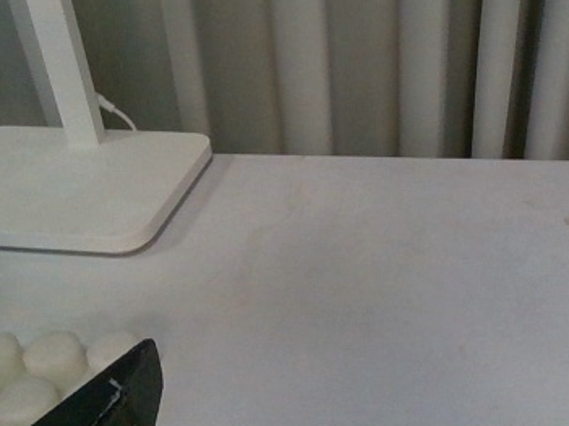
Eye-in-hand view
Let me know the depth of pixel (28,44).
59.7 cm
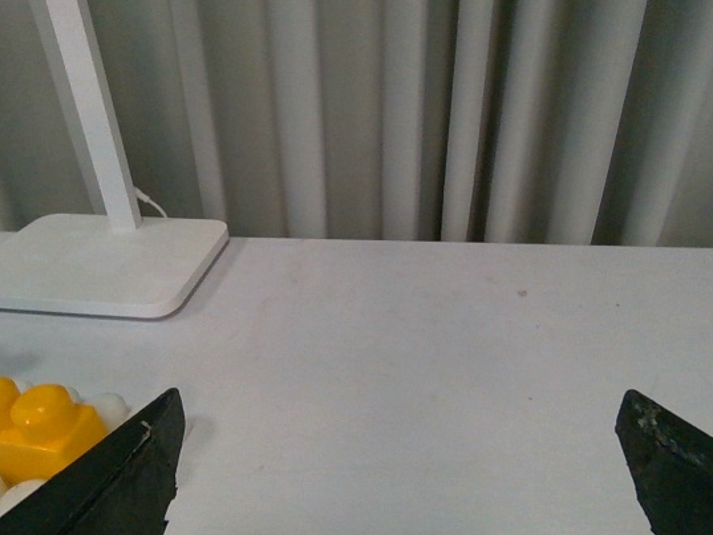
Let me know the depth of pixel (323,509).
27.0 cm
